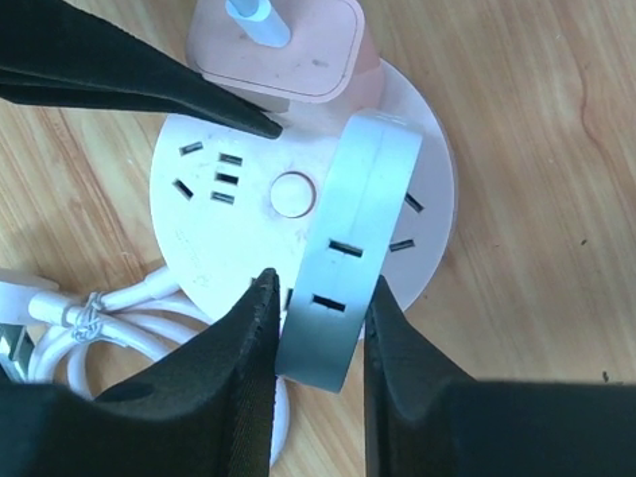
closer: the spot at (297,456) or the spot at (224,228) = the spot at (224,228)
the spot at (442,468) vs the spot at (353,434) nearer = the spot at (442,468)
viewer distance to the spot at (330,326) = 12 cm
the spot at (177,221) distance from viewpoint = 20 cm
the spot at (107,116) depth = 23 cm
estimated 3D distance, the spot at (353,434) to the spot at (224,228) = 11 cm
